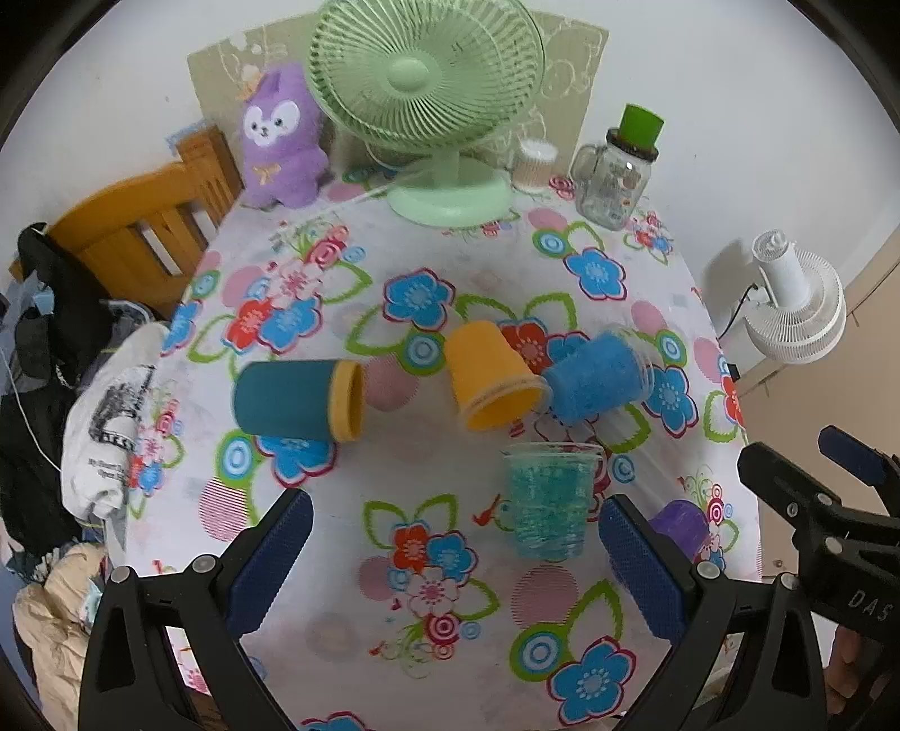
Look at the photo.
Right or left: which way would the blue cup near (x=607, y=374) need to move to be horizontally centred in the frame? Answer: left
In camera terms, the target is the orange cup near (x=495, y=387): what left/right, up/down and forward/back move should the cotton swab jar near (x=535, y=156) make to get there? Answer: 3.4 inches to the left, 12.7 inches down, 5.9 inches back
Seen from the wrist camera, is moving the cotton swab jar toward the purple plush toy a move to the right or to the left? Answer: left
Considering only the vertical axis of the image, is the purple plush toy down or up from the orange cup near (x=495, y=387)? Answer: up
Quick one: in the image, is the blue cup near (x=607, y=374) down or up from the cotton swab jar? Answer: down
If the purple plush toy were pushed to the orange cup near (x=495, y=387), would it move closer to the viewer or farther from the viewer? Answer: closer
